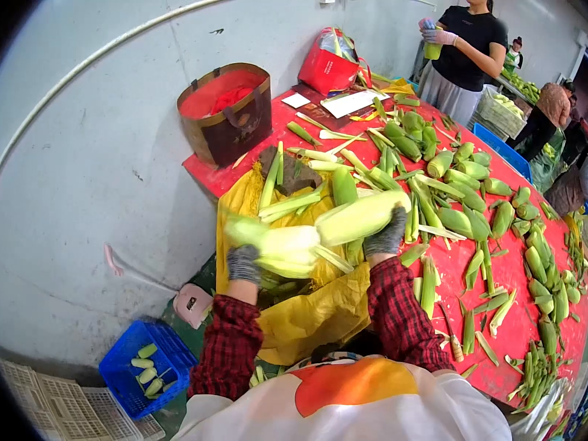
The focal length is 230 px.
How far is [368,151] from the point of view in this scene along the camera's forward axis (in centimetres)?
83.4

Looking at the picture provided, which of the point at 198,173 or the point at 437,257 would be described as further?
the point at 198,173

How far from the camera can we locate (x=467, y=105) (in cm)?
94.5

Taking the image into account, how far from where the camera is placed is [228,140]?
2.233 ft

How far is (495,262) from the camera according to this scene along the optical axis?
601 mm

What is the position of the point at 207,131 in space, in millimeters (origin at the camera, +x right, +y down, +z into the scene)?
(-264, -266, 606)

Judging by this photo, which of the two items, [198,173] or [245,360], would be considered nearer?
[245,360]

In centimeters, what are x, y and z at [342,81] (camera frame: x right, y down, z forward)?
(22.5, -67.2, 92.5)

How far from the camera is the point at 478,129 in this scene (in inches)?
50.60

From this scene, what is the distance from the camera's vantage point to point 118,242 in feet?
2.49

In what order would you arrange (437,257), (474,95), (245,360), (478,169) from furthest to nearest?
(474,95)
(478,169)
(437,257)
(245,360)

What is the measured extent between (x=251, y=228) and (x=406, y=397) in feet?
1.23

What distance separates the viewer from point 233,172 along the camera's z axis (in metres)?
0.77

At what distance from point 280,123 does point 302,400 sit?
945 millimetres

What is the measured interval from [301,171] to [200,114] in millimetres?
457

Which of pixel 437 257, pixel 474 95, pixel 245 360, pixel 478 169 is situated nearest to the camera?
pixel 245 360

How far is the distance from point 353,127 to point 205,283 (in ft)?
4.42

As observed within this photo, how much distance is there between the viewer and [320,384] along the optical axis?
22.4cm

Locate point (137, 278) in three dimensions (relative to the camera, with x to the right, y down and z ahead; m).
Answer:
(-0.843, 0.306, 0.967)

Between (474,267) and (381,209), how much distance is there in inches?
19.68

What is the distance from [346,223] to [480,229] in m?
0.59

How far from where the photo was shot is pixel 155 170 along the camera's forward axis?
2.440 feet

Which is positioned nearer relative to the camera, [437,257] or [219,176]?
[437,257]
